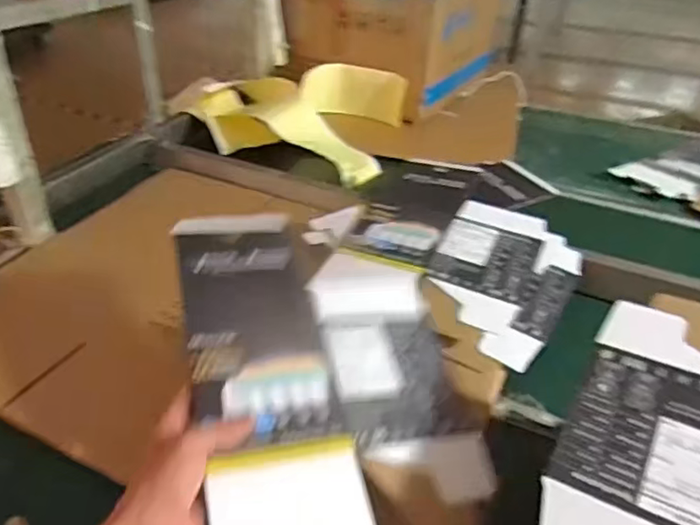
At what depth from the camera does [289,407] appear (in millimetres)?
491

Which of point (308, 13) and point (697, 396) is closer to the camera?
point (697, 396)

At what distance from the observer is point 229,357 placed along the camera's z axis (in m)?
0.508

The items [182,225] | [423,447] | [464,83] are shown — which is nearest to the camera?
[423,447]

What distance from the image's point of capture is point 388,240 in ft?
2.597

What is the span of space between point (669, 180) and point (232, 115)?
2.501 ft

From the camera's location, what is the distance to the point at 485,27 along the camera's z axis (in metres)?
1.365

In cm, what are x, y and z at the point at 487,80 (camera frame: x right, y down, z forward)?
(31.8, -42.1, 140.2)

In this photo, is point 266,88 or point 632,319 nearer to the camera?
point 632,319

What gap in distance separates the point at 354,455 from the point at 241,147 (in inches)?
28.42

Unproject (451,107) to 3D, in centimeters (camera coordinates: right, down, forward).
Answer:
(22.0, -33.8, 131.8)

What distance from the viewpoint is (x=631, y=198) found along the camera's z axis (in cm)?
103.6

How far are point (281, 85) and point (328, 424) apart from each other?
86.9 centimetres

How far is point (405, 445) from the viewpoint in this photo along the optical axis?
495 millimetres

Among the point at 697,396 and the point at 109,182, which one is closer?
the point at 697,396

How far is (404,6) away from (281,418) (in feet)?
2.891

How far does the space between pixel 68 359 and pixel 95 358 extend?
0.028 m

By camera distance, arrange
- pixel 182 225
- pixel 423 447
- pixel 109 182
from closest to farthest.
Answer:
pixel 423 447
pixel 182 225
pixel 109 182

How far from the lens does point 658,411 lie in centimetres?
44.1

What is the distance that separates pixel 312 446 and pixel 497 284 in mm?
335

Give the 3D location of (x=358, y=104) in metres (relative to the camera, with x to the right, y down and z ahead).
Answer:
(0.016, -0.309, 1.172)

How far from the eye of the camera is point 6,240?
84.3 centimetres

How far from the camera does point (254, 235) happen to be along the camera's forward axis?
2.023 feet
